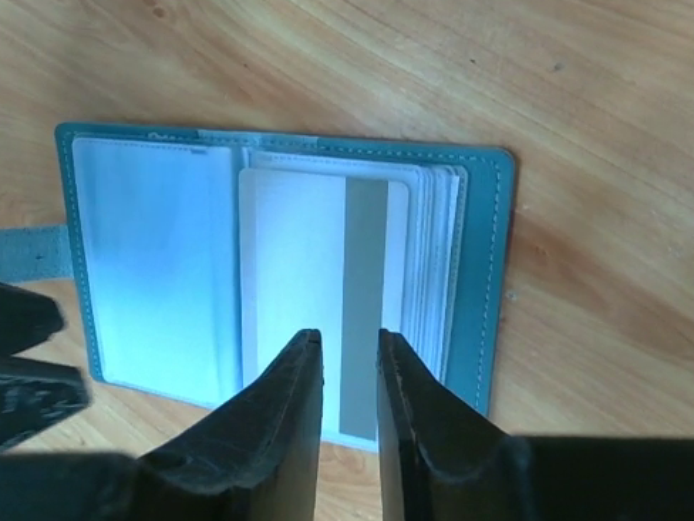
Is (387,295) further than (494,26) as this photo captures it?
Yes

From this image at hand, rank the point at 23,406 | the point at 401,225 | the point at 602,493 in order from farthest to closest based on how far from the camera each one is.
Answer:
the point at 401,225 → the point at 23,406 → the point at 602,493

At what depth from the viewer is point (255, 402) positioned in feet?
0.31

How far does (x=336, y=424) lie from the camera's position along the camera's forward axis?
0.695 ft

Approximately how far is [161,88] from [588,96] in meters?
0.14

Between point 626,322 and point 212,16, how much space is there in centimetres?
15.5

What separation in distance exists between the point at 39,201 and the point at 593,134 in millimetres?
205

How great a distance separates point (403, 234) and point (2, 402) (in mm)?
117

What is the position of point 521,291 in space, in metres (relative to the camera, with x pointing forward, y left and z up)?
(0.180, -0.051, -0.009)

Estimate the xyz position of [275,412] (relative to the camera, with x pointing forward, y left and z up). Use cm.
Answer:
(9.1, 1.1, -2.3)

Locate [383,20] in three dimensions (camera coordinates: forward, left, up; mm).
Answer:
(173, -10, 68)

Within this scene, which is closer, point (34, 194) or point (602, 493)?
point (602, 493)

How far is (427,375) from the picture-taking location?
108 millimetres

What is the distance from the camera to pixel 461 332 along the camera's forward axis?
0.617 feet

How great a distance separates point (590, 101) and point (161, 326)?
161mm

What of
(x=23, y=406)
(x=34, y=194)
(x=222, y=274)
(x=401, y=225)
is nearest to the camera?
(x=23, y=406)

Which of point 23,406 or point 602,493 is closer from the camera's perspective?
point 602,493

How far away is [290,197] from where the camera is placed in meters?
0.19

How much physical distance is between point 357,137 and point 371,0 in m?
0.04

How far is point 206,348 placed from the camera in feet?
0.72

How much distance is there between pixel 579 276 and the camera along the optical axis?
17.2 cm

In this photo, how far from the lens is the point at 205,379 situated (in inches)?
8.87

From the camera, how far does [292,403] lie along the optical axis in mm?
95
